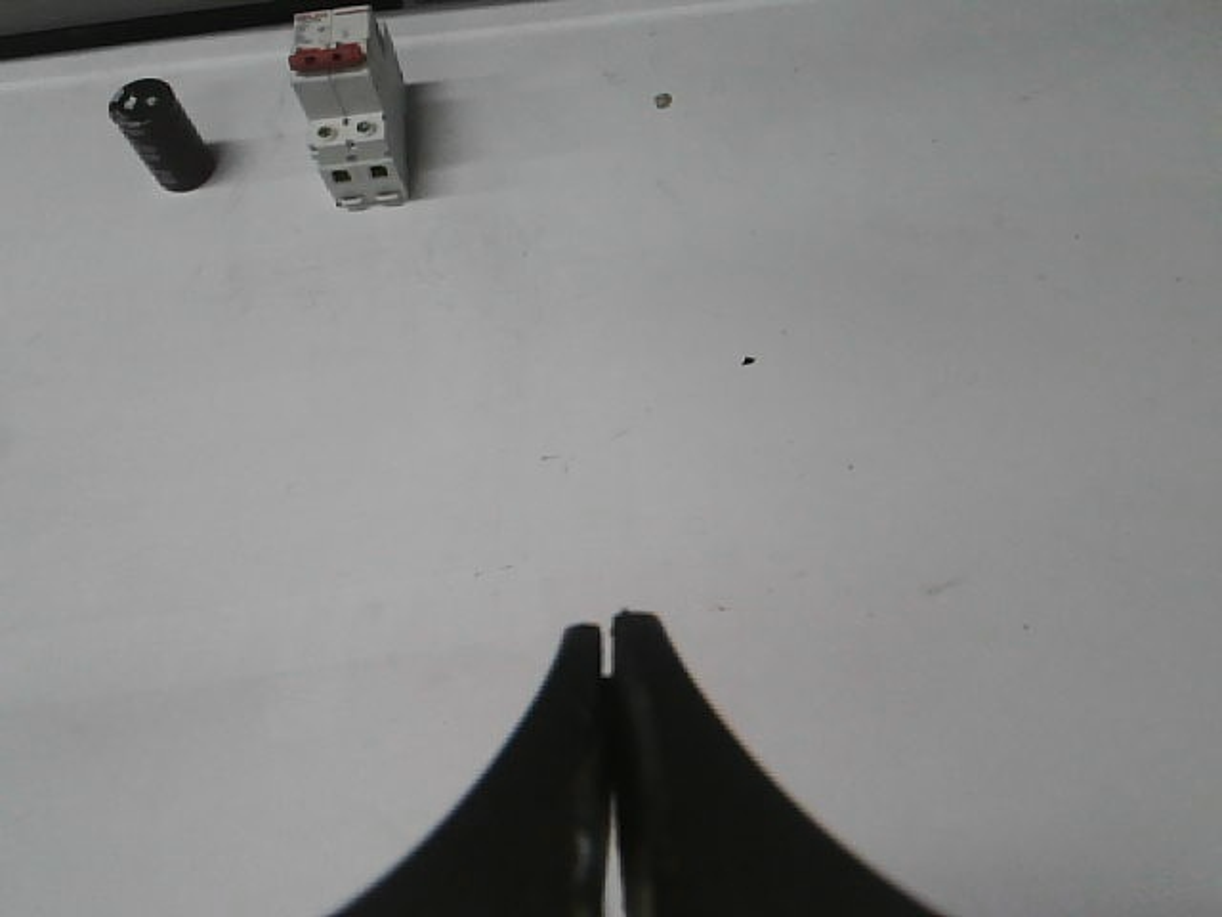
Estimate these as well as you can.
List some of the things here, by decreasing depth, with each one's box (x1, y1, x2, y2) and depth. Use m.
- black cylinder: [109, 78, 216, 191]; 0.437 m
- gray circuit breaker: [288, 6, 409, 210]; 0.412 m

